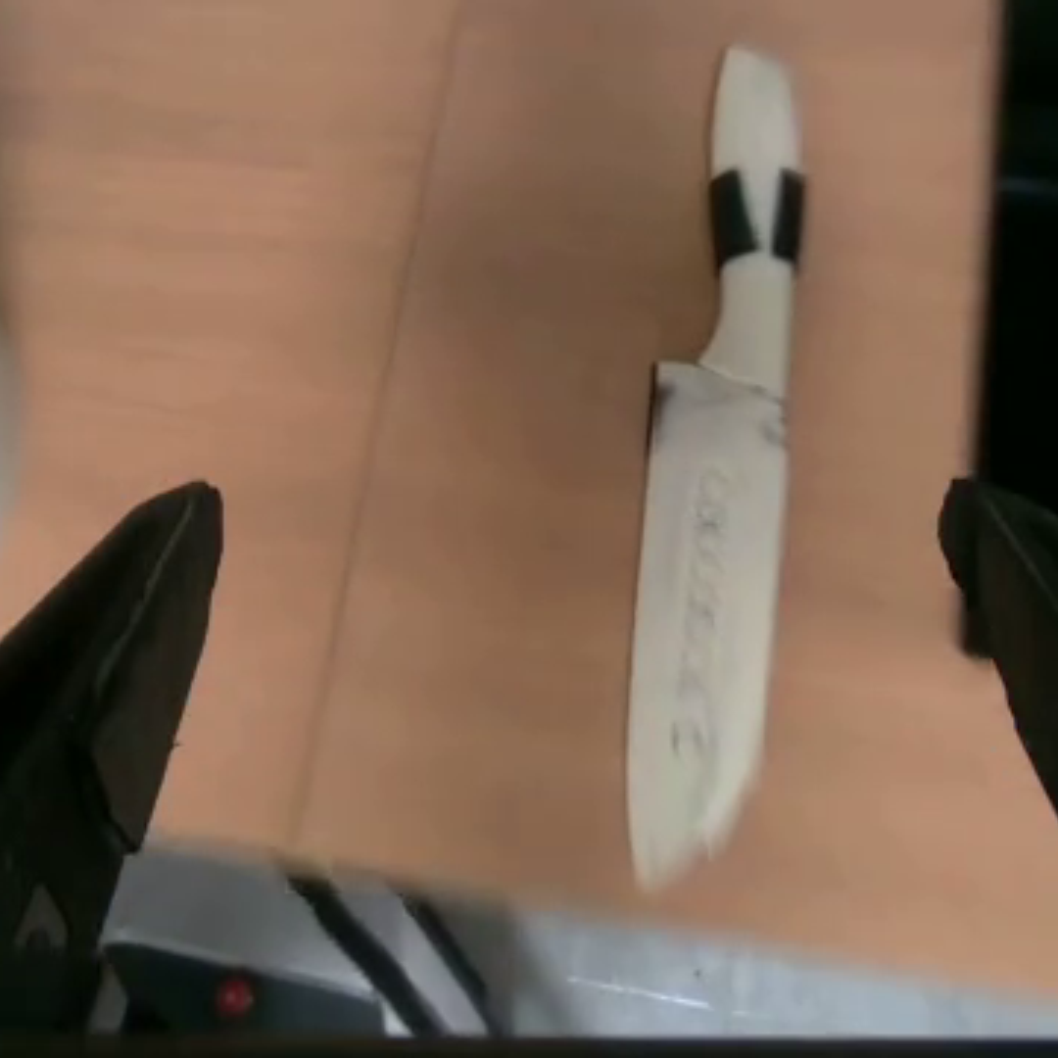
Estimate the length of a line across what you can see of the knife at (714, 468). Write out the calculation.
Actual size ≈ 4.6 cm
Opposite edges: (646, 463), (787, 475)
Size in pixels = sqrt((787 - 646)^2 + (475 - 463)^2) = 142 px
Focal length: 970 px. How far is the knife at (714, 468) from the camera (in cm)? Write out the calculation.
Distance from the camera = focal length * actual size / size in pixels = 970 * 4.6 / 142 = 31.4 cm
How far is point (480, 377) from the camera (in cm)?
35.2
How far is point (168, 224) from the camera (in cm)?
37.7
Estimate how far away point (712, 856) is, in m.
0.30
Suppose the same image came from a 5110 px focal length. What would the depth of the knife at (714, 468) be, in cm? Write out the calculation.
Distance from the camera = focal length * actual size / size in pixels = 5110 * 4.6 / 142 = 165.5 cm
